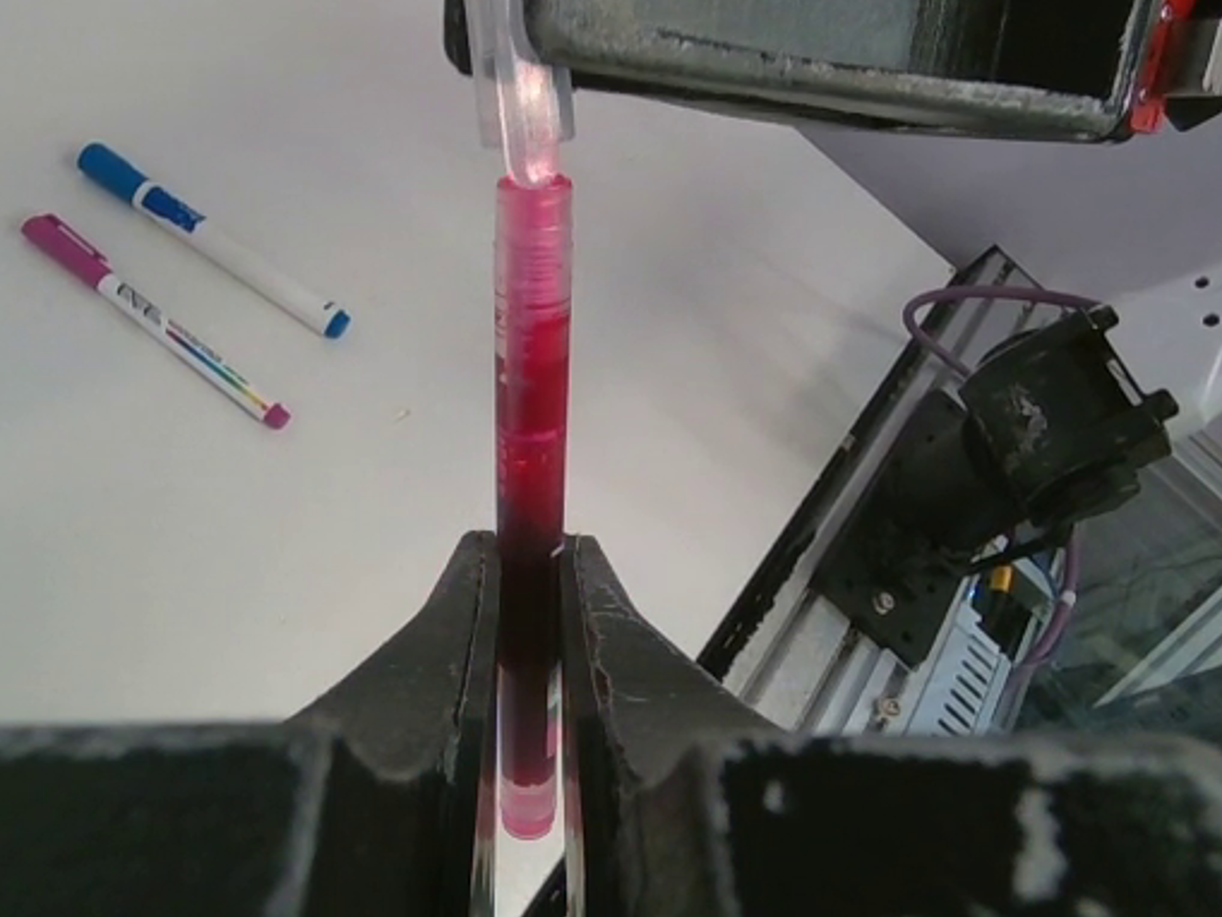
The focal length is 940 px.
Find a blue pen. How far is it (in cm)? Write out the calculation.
Pixel: (104, 164)
Endpoints: (81, 151), (343, 330)
Size in pixels = sqrt((343 - 81)**2 + (330 - 151)**2) = 317 px
Physical size ~ 14.5 cm
Depth = focal length * physical size / size in pixels = 940 * 14.5 / 317 = 43.0 cm
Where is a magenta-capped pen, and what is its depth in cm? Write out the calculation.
Pixel: (49, 234)
Endpoints: (30, 218), (285, 422)
Size in pixels = sqrt((285 - 30)**2 + (422 - 218)**2) = 327 px
Physical size ~ 14.1 cm
Depth = focal length * physical size / size in pixels = 940 * 14.1 / 327 = 40.5 cm
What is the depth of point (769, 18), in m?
0.107
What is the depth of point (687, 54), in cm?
10.3
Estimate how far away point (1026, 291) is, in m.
0.662
